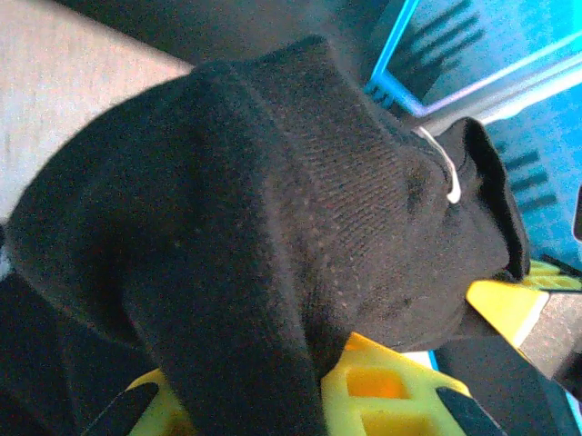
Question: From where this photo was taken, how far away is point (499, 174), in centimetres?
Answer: Roughly 17.9 cm from the viewpoint.

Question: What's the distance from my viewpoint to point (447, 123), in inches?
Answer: Roughly 28.9 in from the viewpoint.

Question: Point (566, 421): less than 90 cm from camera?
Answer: Yes.

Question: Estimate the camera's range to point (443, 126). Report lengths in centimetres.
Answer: That's 74.2 cm.

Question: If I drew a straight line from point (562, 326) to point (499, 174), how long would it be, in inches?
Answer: I'd say 3.9 in.

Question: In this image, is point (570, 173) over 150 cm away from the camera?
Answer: No.

